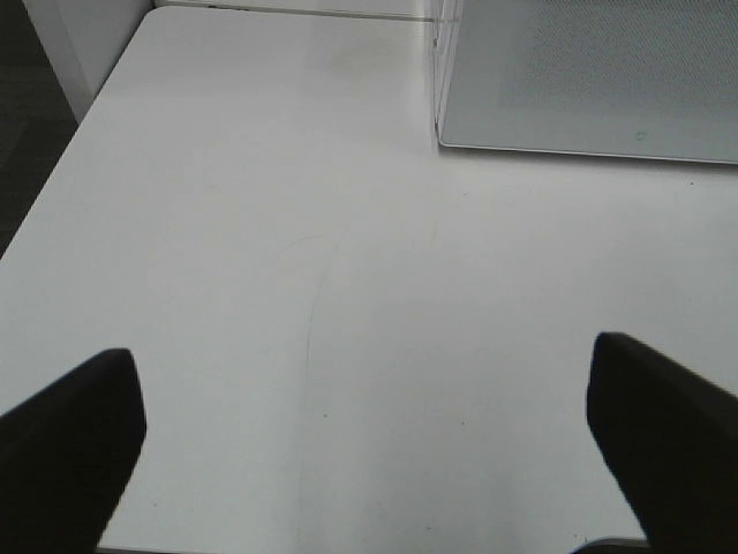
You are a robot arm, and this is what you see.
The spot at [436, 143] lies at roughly fifty-five centimetres from the camera.
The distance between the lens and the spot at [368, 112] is fifty-eight centimetres.
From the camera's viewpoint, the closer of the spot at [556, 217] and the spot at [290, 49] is the spot at [556, 217].
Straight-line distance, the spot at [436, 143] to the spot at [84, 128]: thirty-four centimetres.
